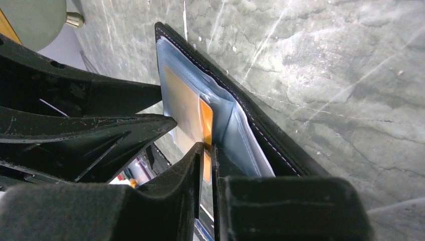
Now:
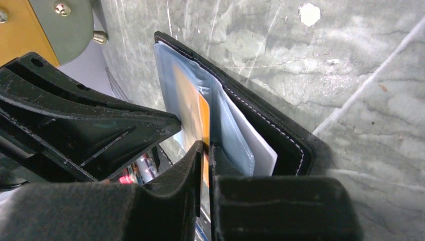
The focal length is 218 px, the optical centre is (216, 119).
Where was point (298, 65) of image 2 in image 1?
[405, 129]
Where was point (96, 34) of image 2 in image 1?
[70, 17]
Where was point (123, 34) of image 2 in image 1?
[108, 22]
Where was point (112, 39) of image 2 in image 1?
[90, 24]
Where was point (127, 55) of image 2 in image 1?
[112, 46]
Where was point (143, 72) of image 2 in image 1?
[137, 70]
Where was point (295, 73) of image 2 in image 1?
[395, 135]
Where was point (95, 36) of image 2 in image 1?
[69, 19]
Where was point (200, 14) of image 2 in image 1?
[241, 30]
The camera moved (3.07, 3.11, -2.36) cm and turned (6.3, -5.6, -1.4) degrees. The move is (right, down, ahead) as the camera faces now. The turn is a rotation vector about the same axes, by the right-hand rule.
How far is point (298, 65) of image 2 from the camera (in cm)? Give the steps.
In image 1: (405, 129)
Lens distortion: small
With the camera's turn undone = (405, 129) rotated by (-6.3, 5.6, 1.4) degrees = (448, 161)
Shift in x = 448 - 298 = 150 px
Pixels from centre = 448 - 216 = 232 px
Depth = (focal length · move right - pixels from centre · move ahead) / shift = (218 · 3.07 - 232 · (-2.36)) / 150 = (669.26 - (-547.52)) / 150 = 1216.78 / 150 = 8.1 cm
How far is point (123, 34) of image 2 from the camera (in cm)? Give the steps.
In image 1: (108, 22)
Lens distortion: small
With the camera's turn undone = (108, 22) rotated by (-6.3, 5.6, 1.4) degrees = (139, 51)
Shift in y = 51 - 34 = 17 px
Pixels from centre = 51 - 119 = -68 px
Depth = (focal length · move down - pixels from centre · move ahead) / shift = (218 · 3.11 - (-68) · (-2.36)) / 17 = (677.98 - 160.48) / 17 = 517.5 / 17 = 30.4 cm
